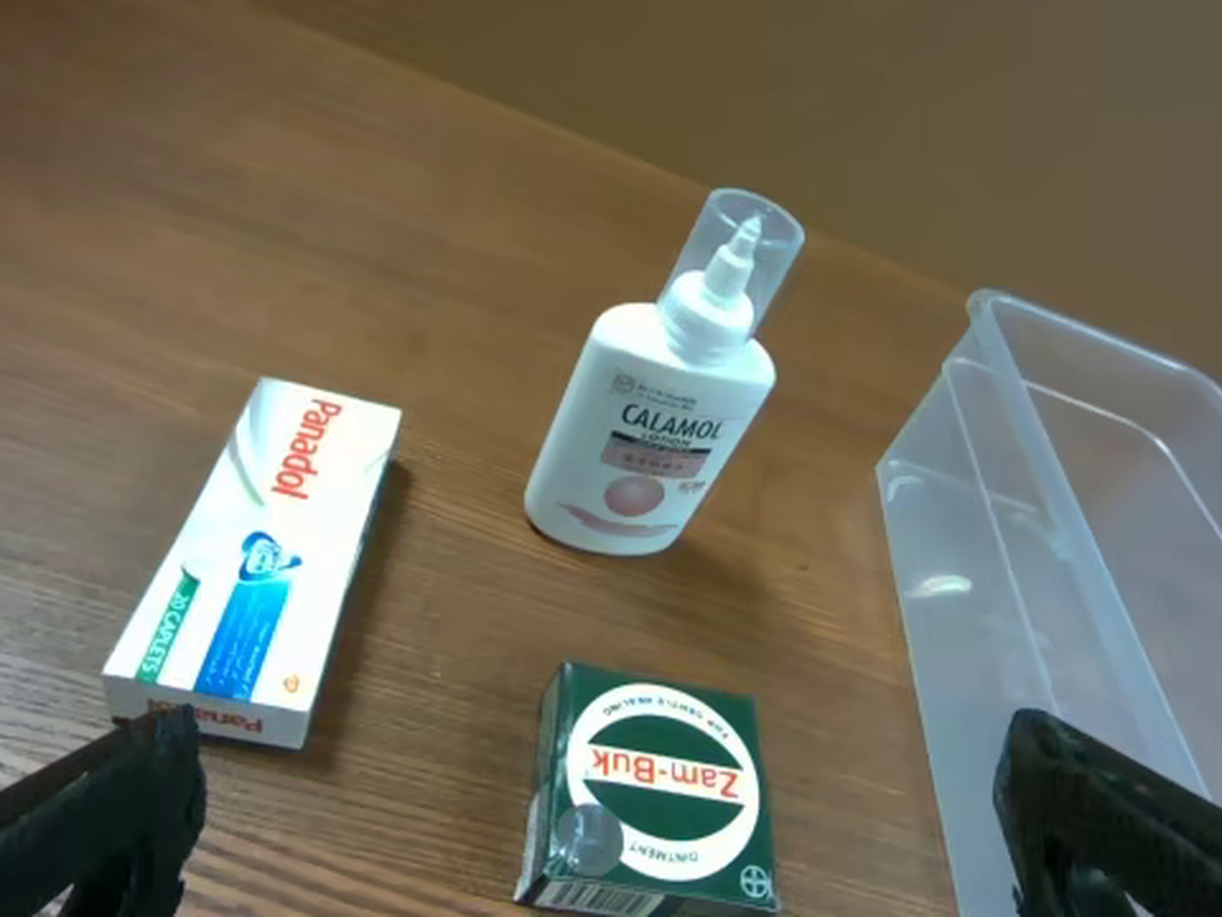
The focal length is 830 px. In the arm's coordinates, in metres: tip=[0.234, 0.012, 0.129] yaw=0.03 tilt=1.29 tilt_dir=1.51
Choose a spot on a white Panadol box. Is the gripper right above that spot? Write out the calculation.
White Panadol box: at (260, 561)
Going straight down, the gripper lands: below the picture
Gap right in the picture ≈ -0.063 m
Gap up in the picture ≈ 0.104 m
Picture right, in the arm's axes = (cos(yaw), sin(yaw)) = (cos(0.03), sin(0.03)) = (1.000, 0.030)
Picture up, in the arm's axes = (-sin(yaw), cos(yaw)) = (-0.030, 1.000)
Move = gap right × picture right + gap up × picture up = -0.063 × (1.000, 0.030) + 0.104 × (-0.030, 1.000) = (-0.066, 0.102) m
Goal = tip + move = (0.234, 0.012) + (-0.066, 0.102) = (0.168, 0.114) m
Length of the move = √((-0.066)² + 0.102²) = 0.121 m
Lined up (within 0.02 m)? 0.121 ≥ 0.02, so no
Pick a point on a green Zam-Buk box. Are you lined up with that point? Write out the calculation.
Green Zam-Buk box: at (653, 788)
Going straight down, the gripper lands: below the picture
Gap right in the picture ≈ 0.054 m
Gap up in the picture ≈ 0.056 m
Picture right, in the arm's axes = (cos(yaw), sin(yaw)) = (cos(0.03), sin(0.03)) = (1.000, 0.030)
Picture up, in the arm's axes = (-sin(yaw), cos(yaw)) = (-0.030, 1.000)
Move = gap right × picture right + gap up × picture up = 0.054 × (1.000, 0.030) + 0.056 × (-0.030, 1.000) = (0.052, 0.058) m
Goal = tip + move = (0.234, 0.012) + (0.052, 0.058) = (0.286, 0.070) m
Length of the move = √(0.052² + 0.058²) = 0.078 m
Lined up (within 0.02 m)? 0.078 ≥ 0.02, so no
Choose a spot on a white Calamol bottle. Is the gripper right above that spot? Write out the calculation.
White Calamol bottle: at (655, 411)
Going straight down, the gripper lands: below the picture
Gap right in the picture ≈ 0.039 m
Gap up in the picture ≈ 0.154 m
Picture right, in the arm's axes = (cos(yaw), sin(yaw)) = (cos(0.03), sin(0.03)) = (1.000, 0.030)
Picture up, in the arm's axes = (-sin(yaw), cos(yaw)) = (-0.030, 1.000)
Move = gap right × picture right + gap up × picture up = 0.039 × (1.000, 0.030) + 0.154 × (-0.030, 1.000) = (0.034, 0.155) m
Goal = tip + move = (0.234, 0.012) + (0.034, 0.155) = (0.268, 0.167) m
Length of the move = √(0.034² + 0.155²) = 0.159 m
Lined up (within 0.02 m)? 0.159 ≥ 0.02, so no
